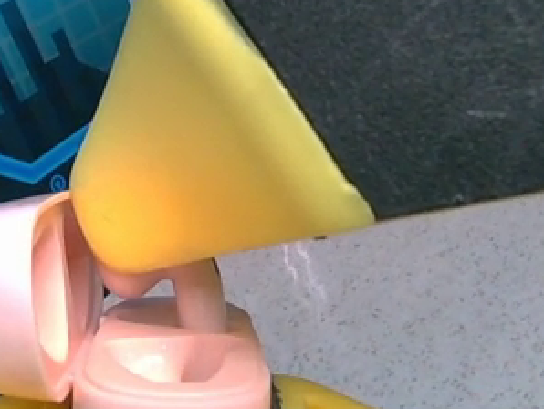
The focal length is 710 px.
[request] I want to know how far the spot at pixel x=282, y=83 is from the camera. Roughly is fine.
[reply] About 62 mm from the camera.
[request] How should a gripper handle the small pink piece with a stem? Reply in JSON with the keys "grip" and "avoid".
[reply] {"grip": "hold it gently and steadily", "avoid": "squeezing hard or dropping it"}
[request] By what amount is the spot at pixel x=46, y=152 deeper than the pale pink earbud at x=198, y=305? Roughly is fine.
[reply] That's about 558 mm.
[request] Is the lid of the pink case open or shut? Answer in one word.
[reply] Open
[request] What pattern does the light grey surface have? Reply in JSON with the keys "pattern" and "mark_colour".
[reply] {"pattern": "speckled", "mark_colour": "dark grey"}
